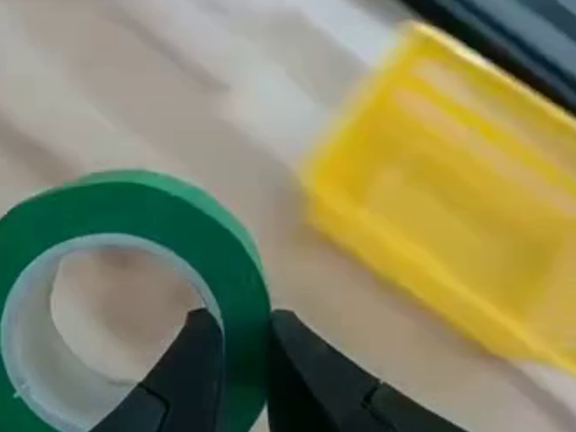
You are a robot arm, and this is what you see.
**How far away does the spot at x=376, y=276 sit from the point where this was shot, in millimeters?**
314 millimeters

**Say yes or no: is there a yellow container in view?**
Yes, there is.

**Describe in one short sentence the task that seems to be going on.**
The gripper seems to be picking up or placing a roll of tape.

**What's the depth to the spot at x=361, y=361, in millimeters?**
296 millimeters

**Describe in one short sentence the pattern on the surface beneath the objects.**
The pale beige surface has blurry, darker streaks running across it.

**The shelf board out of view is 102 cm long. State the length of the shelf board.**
102 cm

**distance camera the green tape roll at pixel x=107, y=310
(in millimeters)**
283 millimeters

